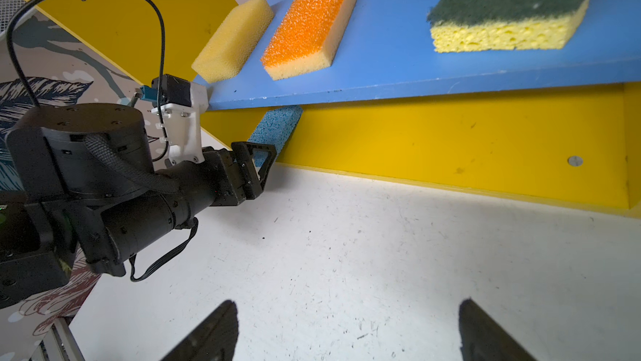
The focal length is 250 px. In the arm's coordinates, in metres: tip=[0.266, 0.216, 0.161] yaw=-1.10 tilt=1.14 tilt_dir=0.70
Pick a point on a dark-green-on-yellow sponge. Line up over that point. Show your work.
Dark-green-on-yellow sponge: at (513, 3)
Where the gripper would land: (428, 341)
Gap right in the picture ≈ 0.094 m
Gap up in the picture ≈ 0.115 m
Picture right, in the arm's axes = (cos(yaw), sin(yaw)) = (cos(-1.10), sin(-1.10)) = (0.454, -0.891)
Picture up, in the arm's axes = (-sin(yaw), cos(yaw)) = (0.891, 0.454)
Move = gap right × picture right + gap up × picture up = 0.094 × (0.454, -0.891) + 0.115 × (0.891, 0.454) = (0.145, -0.032) m
New position = tip + move = (0.266, 0.216) + (0.145, -0.032) = (0.411, 0.184) m
Length of the move = √(0.145² + (-0.032)²) = 0.148 m
Lined up before moving (within 0.02 m)? 0.148 ≥ 0.02, so no
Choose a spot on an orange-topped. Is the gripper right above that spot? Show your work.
Orange-topped: at (304, 43)
Where the gripper would land: (428, 341)
Gap right in the picture ≈ -0.035 m
Gap up in the picture ≈ 0.185 m
Picture right, in the arm's axes = (cos(yaw), sin(yaw)) = (cos(-1.10), sin(-1.10)) = (0.454, -0.891)
Picture up, in the arm's axes = (-sin(yaw), cos(yaw)) = (0.891, 0.454)
Move = gap right × picture right + gap up × picture up = -0.035 × (0.454, -0.891) + 0.185 × (0.891, 0.454) = (0.149, 0.115) m
New position = tip + move = (0.266, 0.216) + (0.149, 0.115) = (0.415, 0.331) m
Length of the move = √(0.149² + 0.115²) = 0.188 m
Lined up (within 0.02 m)? 0.188 ≥ 0.02, so no
